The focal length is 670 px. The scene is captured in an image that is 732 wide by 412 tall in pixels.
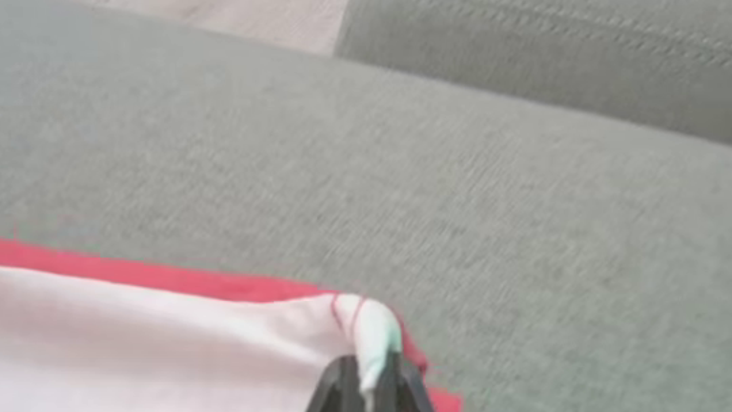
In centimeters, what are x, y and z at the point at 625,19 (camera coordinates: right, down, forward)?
(13.1, -9.3, 35.8)

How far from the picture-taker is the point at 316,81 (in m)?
0.252

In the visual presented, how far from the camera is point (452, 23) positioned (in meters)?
0.395

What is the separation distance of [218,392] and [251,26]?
1019 millimetres

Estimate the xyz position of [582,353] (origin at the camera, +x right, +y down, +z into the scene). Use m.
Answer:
(0.049, 0.033, 0.148)

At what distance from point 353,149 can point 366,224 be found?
38 mm

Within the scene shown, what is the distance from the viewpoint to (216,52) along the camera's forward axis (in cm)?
27.5

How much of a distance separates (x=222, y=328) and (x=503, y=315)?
2.59 inches

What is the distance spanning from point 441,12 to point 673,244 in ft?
0.830

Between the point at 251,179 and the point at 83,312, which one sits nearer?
the point at 83,312

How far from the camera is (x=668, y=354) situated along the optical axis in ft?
0.482

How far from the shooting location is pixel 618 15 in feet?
1.178

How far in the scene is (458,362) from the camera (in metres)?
0.146

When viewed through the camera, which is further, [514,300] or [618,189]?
[618,189]

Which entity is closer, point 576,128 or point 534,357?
point 534,357

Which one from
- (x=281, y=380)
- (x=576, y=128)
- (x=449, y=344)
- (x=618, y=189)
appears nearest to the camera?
(x=281, y=380)

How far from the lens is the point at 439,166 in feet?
0.684

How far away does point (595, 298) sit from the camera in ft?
0.529

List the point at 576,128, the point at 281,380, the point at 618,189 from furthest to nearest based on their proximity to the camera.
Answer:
the point at 576,128 → the point at 618,189 → the point at 281,380

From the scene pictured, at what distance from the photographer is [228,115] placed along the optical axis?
23.3 cm

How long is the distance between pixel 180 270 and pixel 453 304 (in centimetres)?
6.8

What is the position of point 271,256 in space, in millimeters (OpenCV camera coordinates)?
(-25, 13, 175)

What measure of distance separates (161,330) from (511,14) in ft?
0.979
